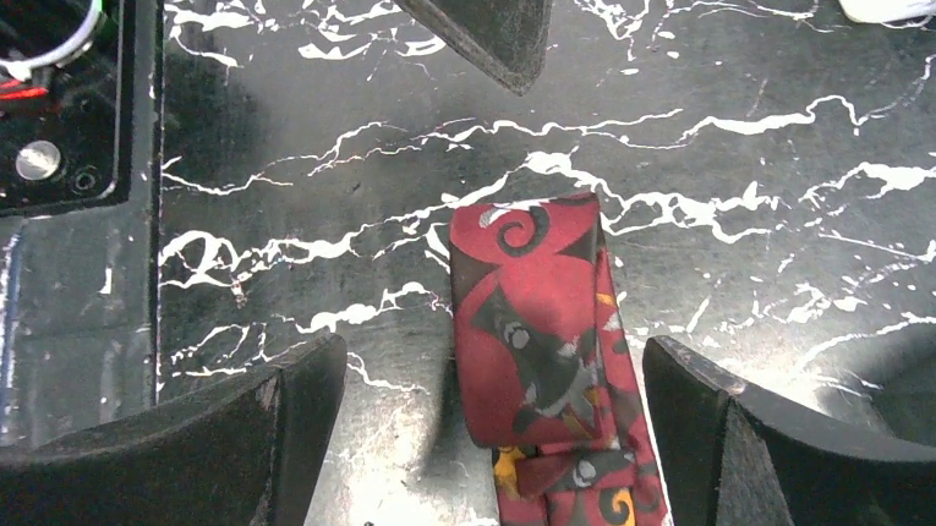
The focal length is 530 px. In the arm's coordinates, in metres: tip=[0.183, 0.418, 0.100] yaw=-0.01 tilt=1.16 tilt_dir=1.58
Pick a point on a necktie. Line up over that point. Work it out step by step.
Necktie: pixel (546, 370)
Going straight down, the gripper lands at: (497, 360)
Gap right in the picture ≈ 0.016 m
Gap up in the picture ≈ -0.004 m
Picture right, in the arm's axes = (cos(yaw), sin(yaw)) = (cos(-0.01), sin(-0.01)) = (1.000, -0.010)
Picture up, in the arm's axes = (-sin(yaw), cos(yaw)) = (0.010, 1.000)
Move = gap right × picture right + gap up × picture up = 0.016 × (1.000, -0.010) + (-0.004) × (0.010, 1.000) = (0.016, -0.004) m
Goal = tip + move = (0.183, 0.418) + (0.016, -0.004) = (0.199, 0.414) m
Length of the move = √(0.016² + (-0.004)²) = 0.016 m
Lined up before moving (within 0.02 m)? 0.016 < 0.02, so yes
